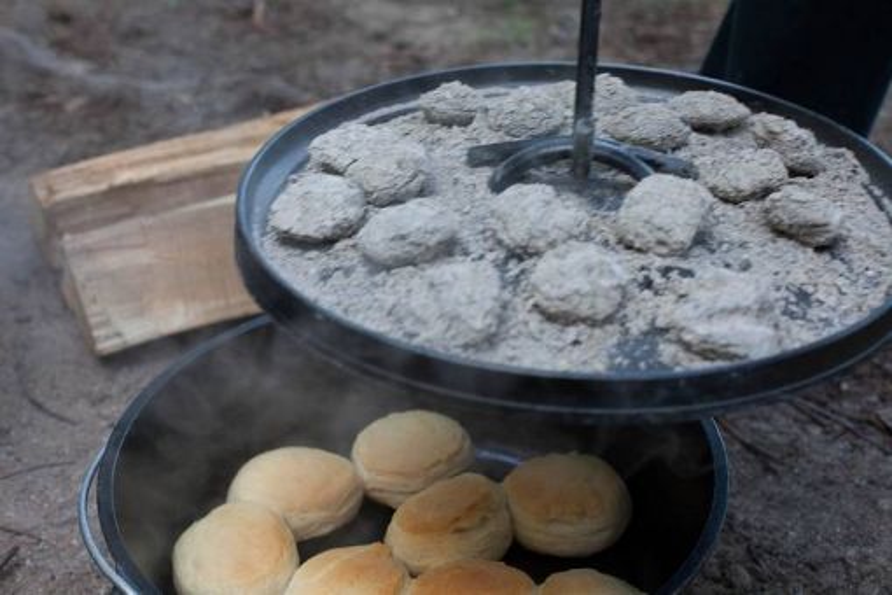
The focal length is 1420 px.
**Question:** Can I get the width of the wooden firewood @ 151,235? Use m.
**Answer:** about 0.159 m

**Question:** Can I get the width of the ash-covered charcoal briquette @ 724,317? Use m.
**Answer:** about 0.044 m

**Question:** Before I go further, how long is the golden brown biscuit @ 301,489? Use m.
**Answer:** about 0.071 m

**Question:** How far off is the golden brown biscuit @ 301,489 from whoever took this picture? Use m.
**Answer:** about 0.788 m

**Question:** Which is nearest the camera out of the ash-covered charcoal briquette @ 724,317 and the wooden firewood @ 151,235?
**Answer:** the ash-covered charcoal briquette

